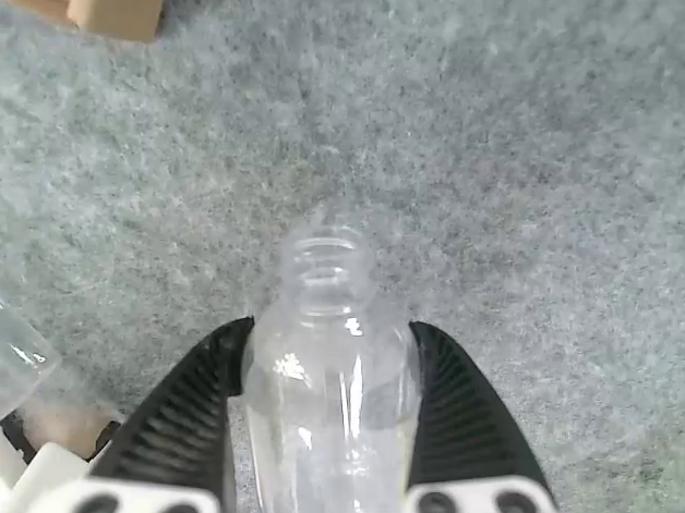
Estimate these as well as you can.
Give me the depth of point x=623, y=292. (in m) approximately 0.205 m
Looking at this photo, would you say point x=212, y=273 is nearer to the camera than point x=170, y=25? no
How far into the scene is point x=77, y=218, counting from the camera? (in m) approximately 0.187 m
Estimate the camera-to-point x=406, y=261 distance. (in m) approximately 0.197 m
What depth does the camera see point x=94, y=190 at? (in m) approximately 0.184 m
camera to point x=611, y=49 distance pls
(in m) approximately 0.170 m
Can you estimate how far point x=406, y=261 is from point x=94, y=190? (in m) approximately 0.120 m
